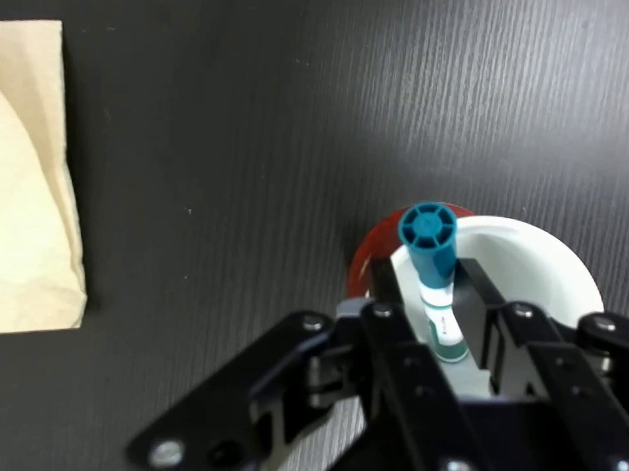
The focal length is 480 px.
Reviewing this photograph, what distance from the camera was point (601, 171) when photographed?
25.9 centimetres

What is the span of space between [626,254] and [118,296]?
0.287m

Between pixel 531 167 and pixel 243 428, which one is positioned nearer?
pixel 243 428

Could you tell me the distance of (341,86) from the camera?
25.6 centimetres

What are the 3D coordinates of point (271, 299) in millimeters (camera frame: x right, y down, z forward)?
(-24, 37, 273)

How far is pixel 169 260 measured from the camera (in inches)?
10.67

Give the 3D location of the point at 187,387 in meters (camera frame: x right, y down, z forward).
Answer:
(-0.073, 0.088, 0.281)

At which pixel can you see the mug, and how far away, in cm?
(541, 261), 17.7 cm

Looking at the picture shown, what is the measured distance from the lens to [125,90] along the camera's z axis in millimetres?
259

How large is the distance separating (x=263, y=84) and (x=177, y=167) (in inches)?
2.54

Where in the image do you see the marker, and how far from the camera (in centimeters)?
(434, 261), 15.2 centimeters

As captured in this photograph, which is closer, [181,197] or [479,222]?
[479,222]

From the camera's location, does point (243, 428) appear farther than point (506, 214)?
No

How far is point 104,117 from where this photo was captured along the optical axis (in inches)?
10.29

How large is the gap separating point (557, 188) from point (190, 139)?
0.665ft

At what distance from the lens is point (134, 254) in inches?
10.68

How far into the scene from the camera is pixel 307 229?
0.267m

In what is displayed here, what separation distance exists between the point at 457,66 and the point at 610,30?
8.3 cm

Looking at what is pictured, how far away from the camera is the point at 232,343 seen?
27.7 cm
